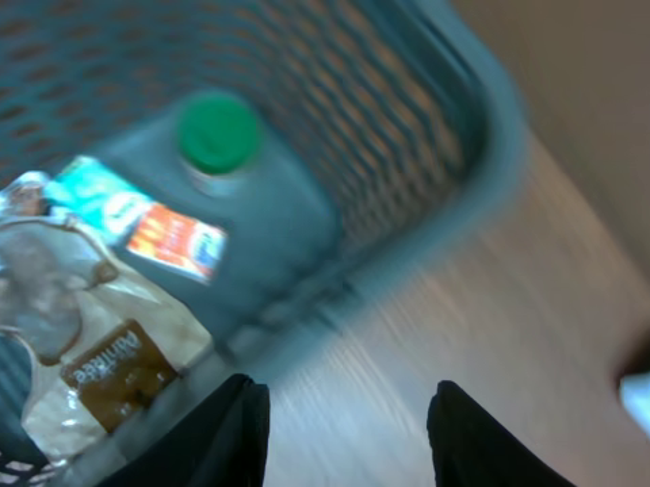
Question: Estimate the camera-relative 3D coordinates of the green-lidded jar. Units: centimeters. Axes: x right, y down, z forward.
Answer: (-10.6, -9.4, 37.9)

